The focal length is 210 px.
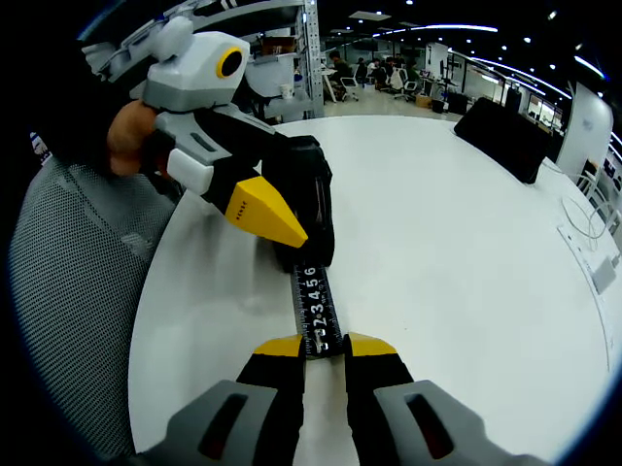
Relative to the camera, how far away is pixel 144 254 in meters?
0.186

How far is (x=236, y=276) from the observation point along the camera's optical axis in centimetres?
16.1

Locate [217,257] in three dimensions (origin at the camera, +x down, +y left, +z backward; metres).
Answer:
(0.018, 0.095, -0.176)

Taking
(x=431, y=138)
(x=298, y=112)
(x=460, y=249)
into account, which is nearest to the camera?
(x=460, y=249)

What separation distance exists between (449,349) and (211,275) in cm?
19.8

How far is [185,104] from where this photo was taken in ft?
0.340

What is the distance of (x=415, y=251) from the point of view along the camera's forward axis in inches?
6.42

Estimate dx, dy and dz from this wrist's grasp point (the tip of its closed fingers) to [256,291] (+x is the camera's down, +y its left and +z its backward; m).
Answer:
(-0.021, 0.052, -0.025)

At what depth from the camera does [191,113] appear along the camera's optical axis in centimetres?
11.9

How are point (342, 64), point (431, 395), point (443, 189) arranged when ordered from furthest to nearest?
point (342, 64) → point (443, 189) → point (431, 395)

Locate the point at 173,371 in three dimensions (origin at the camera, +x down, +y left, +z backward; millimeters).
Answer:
(102, 111, -103)

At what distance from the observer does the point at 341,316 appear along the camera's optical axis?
0.133m

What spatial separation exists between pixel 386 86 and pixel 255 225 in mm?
5429

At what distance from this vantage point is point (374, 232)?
7.13 inches

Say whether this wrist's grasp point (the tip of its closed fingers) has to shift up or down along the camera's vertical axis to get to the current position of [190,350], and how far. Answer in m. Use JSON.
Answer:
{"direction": "down", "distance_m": 0.023}

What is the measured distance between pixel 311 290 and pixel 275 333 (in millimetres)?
39

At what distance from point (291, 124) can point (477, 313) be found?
479mm

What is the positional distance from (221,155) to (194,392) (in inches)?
6.42

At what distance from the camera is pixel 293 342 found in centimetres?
9.3

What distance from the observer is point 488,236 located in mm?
166

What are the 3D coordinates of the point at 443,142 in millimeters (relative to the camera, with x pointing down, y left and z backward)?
(-196, -254, -330)

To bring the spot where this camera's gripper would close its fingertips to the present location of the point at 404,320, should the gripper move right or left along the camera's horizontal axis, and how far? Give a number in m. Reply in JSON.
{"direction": "right", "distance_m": 0.055}

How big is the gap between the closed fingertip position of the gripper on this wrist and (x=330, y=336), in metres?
0.011

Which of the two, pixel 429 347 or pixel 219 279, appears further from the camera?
pixel 219 279

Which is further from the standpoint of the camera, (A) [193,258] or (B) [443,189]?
(B) [443,189]

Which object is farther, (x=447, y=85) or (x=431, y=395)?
(x=447, y=85)

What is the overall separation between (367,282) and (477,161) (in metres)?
0.339
